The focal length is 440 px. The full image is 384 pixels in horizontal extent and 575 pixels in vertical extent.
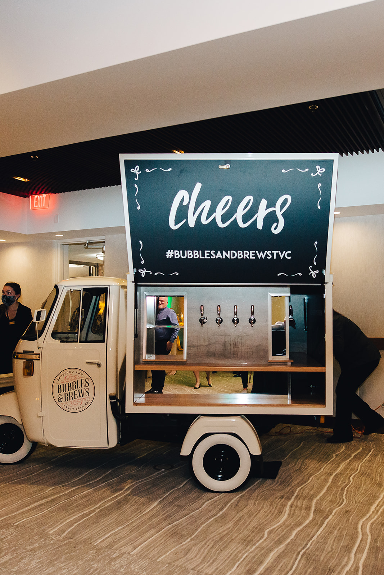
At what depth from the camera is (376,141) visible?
511 centimetres

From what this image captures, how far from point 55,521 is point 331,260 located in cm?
481

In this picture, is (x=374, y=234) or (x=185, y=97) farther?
(x=374, y=234)

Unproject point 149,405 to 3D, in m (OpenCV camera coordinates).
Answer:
(-0.38, 1.04, 3.83)

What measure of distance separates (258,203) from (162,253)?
901mm

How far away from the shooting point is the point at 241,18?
99.0 inches

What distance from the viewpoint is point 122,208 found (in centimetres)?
739

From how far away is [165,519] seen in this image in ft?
10.7

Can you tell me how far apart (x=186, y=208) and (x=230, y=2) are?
1.50m

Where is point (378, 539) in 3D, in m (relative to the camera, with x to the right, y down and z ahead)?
(1.28, 1.73, 3.00)

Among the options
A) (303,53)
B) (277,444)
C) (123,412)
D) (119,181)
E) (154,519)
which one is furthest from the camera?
(119,181)

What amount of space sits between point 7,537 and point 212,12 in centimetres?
364

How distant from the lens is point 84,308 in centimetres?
408

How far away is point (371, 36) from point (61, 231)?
624 centimetres

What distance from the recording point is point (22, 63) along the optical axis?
3160 millimetres

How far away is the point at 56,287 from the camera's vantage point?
13.7ft

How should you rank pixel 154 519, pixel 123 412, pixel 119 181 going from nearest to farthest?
pixel 154 519 < pixel 123 412 < pixel 119 181

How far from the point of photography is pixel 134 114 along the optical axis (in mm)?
3553

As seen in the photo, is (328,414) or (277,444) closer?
(328,414)

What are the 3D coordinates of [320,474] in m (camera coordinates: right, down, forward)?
(1.24, 1.80, 4.21)

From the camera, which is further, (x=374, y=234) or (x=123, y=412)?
(x=374, y=234)

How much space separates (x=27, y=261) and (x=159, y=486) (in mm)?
6239

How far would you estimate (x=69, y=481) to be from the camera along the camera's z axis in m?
3.97
